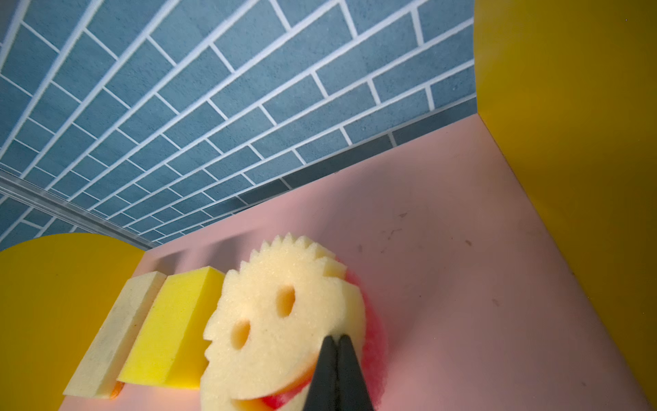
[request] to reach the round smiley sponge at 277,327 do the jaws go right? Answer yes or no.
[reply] no
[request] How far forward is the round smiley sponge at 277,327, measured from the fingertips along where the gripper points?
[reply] Along where the gripper points, the separation between its tips and the round smiley sponge at 277,327 is 11 millimetres.
